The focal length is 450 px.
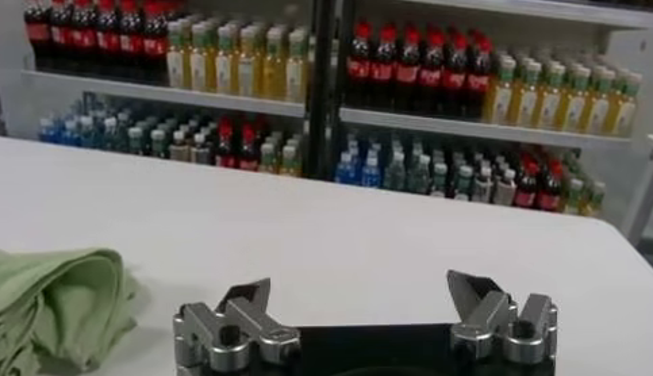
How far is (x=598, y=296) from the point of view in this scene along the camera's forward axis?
474 millimetres

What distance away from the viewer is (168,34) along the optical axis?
4.479 ft

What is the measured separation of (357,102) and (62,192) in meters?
0.929

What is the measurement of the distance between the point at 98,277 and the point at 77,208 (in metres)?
0.239

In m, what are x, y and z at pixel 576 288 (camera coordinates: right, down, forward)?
(0.281, 0.113, 0.485)

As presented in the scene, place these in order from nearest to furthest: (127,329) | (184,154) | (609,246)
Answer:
(127,329) < (609,246) < (184,154)

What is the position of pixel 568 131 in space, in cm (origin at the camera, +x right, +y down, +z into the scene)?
(73.8, -17.1, 132.2)

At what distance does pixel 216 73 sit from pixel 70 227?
949 mm

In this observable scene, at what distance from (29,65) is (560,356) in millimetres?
1657

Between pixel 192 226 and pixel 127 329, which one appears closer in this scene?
pixel 127 329

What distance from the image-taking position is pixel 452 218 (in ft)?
2.012

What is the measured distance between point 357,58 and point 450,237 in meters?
0.874

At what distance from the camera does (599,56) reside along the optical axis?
150.6 cm

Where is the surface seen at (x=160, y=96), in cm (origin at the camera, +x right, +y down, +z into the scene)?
(-50.7, -27.9, 139.9)

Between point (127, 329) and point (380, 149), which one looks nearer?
point (127, 329)

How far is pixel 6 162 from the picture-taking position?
0.654 meters

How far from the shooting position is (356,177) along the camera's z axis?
144.9cm

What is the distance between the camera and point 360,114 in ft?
4.404

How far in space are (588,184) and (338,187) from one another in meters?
1.082

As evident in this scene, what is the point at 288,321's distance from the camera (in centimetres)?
41.1

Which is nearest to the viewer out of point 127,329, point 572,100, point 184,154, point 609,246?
point 127,329

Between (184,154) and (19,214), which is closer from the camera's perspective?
(19,214)

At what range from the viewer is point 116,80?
1.399 m
